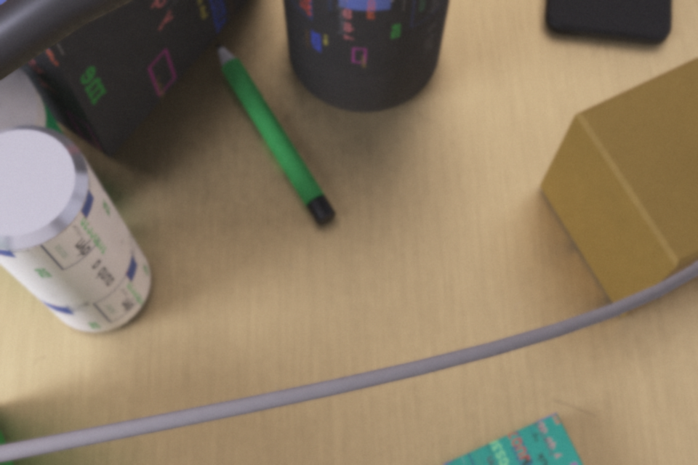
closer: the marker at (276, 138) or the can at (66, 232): the can
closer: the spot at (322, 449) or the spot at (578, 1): the spot at (322, 449)
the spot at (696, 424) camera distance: 46.2 cm
